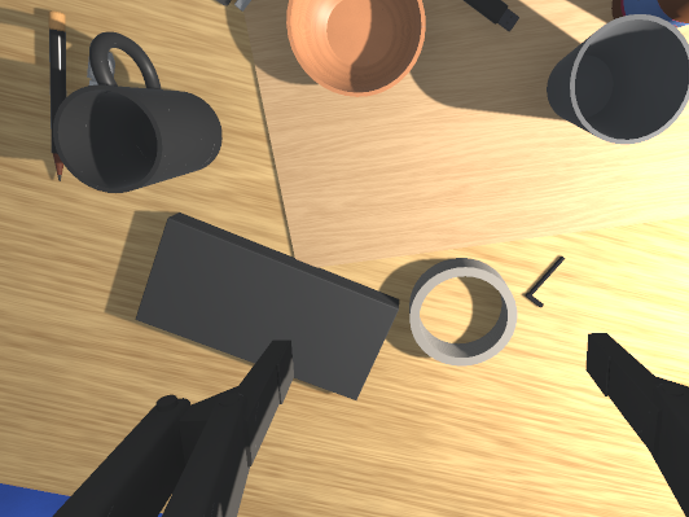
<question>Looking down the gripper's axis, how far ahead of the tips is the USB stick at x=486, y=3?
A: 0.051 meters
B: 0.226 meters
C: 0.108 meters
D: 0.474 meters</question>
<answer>B</answer>
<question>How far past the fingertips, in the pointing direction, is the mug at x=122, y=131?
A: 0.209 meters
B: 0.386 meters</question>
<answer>A</answer>
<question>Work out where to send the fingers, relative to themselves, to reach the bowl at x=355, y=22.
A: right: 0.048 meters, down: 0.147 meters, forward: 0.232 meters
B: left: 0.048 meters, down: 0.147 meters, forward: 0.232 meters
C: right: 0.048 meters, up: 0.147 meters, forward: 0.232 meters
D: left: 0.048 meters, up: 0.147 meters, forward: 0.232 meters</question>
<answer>D</answer>
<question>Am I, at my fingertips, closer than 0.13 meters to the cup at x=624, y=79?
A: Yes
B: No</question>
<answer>B</answer>
